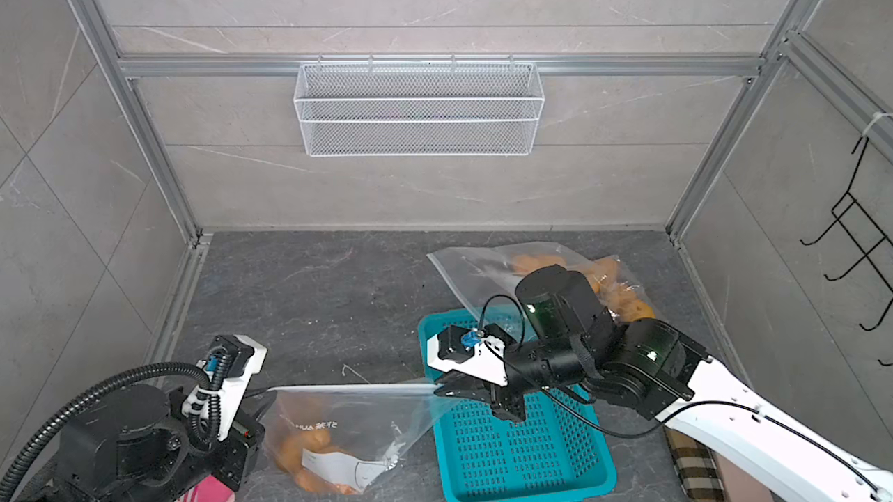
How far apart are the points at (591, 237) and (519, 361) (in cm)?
76.1
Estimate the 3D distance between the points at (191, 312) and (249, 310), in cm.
12.4
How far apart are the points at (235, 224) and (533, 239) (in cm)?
73.0
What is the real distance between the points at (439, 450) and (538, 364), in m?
0.311
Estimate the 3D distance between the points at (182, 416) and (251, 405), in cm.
6.5
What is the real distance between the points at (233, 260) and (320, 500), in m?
0.594
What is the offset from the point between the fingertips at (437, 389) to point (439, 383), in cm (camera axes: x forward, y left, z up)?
-1.0, -0.2, 1.0
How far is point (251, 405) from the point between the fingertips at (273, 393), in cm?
6.6
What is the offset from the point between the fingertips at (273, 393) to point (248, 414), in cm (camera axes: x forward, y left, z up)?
-7.8, 0.3, -0.2
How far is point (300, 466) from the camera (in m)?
0.713
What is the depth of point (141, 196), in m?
1.063
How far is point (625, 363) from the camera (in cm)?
45.6
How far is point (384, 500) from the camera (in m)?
0.839
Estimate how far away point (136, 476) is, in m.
0.385
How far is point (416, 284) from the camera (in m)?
1.130
